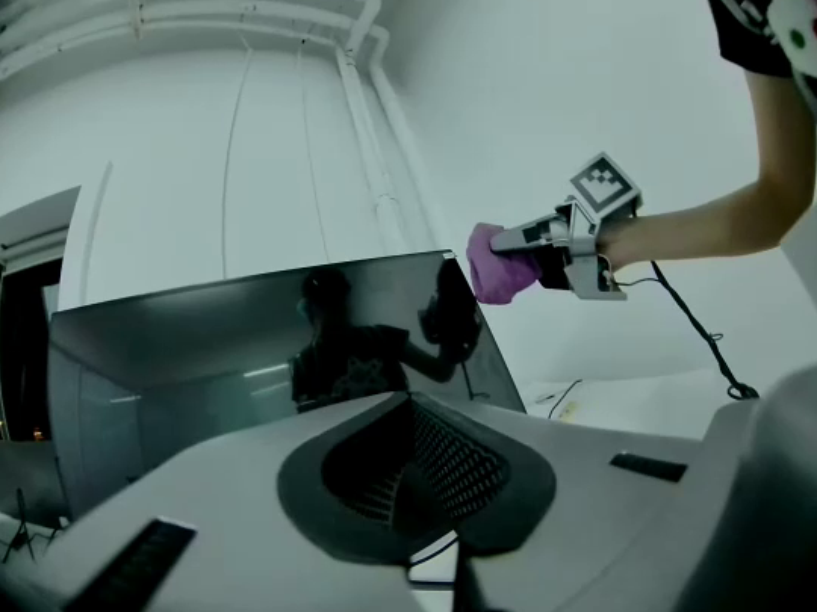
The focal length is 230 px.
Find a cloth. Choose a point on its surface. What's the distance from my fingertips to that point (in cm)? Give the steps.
Where the fingertips would meet: at (429, 382), depth ≈ 11.0 cm
Cloth: at (500, 278), depth ≈ 30.7 cm
Ahead = object depth − fingertip depth = 30.7 − 11.0 = 19.7 cm
Right of the fingertips ≈ 11.2 cm
Down from the fingertips ≈ -5.2 cm
Straight-line distance = √(ahead² + right² + down²) = √(19.7² + 11.2² + (-5.2)²) = 23.3 cm
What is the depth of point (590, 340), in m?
0.67
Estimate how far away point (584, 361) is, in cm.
68.6
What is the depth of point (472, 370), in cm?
30.9
